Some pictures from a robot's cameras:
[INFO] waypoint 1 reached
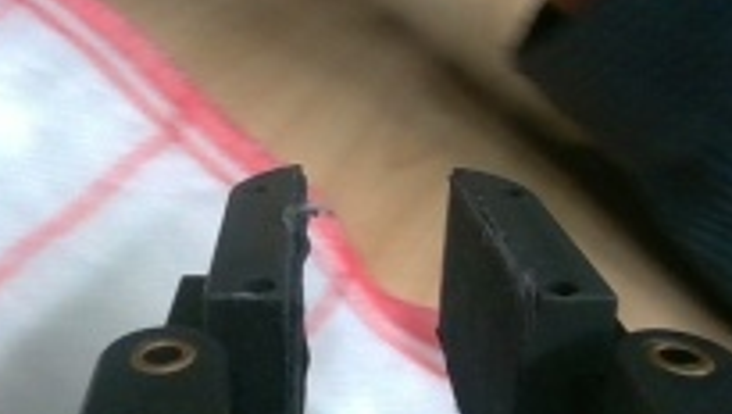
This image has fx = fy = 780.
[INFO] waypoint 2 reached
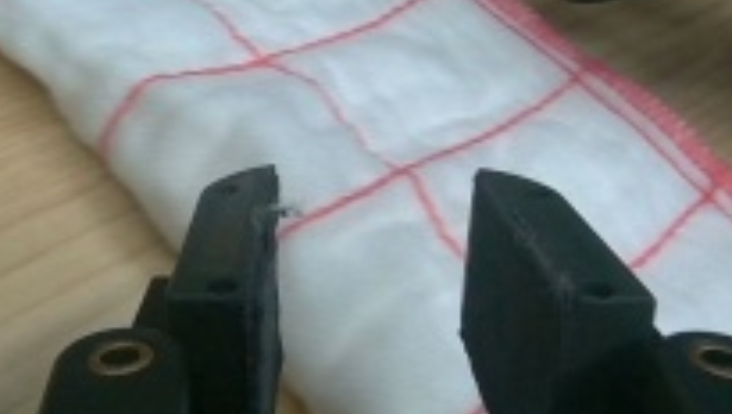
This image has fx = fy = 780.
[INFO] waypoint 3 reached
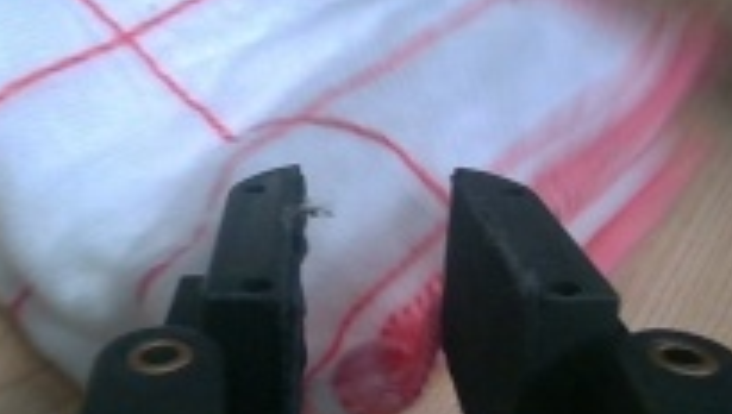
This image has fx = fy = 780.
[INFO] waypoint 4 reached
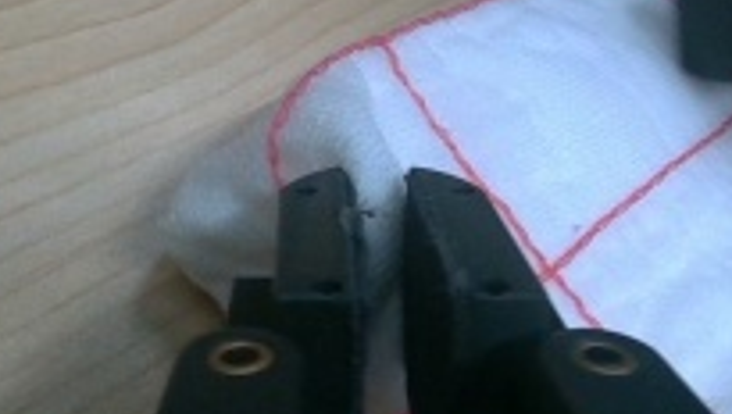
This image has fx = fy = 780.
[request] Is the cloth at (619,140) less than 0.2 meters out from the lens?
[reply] Yes
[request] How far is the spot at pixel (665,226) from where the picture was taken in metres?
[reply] It's roughly 0.132 meters from the lens.
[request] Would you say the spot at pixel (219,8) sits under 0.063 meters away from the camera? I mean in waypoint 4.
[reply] No
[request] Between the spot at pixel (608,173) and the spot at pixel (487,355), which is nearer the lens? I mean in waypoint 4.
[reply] The spot at pixel (487,355) sits closer.
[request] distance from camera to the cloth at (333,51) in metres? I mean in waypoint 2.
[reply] Maybe 0.188 meters.
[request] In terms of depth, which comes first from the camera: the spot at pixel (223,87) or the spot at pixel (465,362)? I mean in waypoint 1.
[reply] The spot at pixel (465,362) is nearer the lens.
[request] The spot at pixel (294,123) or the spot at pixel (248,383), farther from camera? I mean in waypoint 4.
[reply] The spot at pixel (294,123) is more distant.
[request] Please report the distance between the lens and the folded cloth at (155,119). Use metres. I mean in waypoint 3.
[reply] Approximately 0.120 meters.
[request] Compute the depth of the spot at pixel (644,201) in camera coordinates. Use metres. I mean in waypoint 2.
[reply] It's roughly 0.195 meters from the lens.
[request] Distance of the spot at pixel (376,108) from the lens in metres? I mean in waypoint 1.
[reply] 0.210 meters or so.
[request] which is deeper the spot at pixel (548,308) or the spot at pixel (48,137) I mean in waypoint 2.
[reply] The spot at pixel (48,137), it's more distant.
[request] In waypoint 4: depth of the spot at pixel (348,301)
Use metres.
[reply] 0.076 meters, roughly.
